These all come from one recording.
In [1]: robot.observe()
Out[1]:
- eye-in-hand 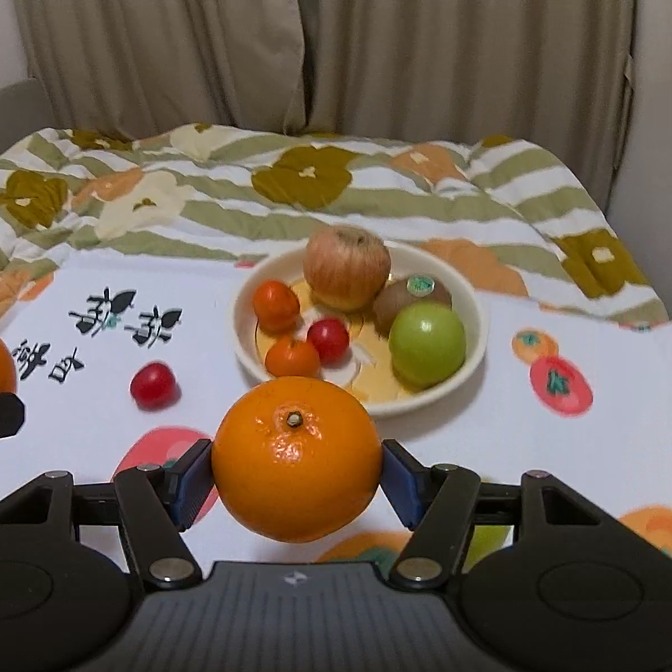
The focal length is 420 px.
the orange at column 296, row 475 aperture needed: 52 mm
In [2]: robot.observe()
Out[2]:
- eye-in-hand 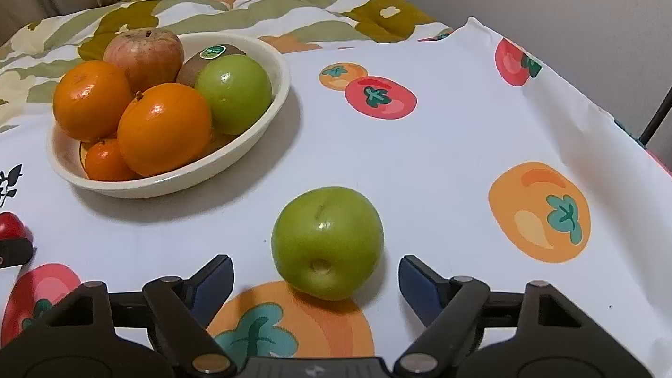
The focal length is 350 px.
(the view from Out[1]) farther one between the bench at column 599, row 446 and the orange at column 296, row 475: the bench
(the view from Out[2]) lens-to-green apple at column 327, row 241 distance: 146 mm
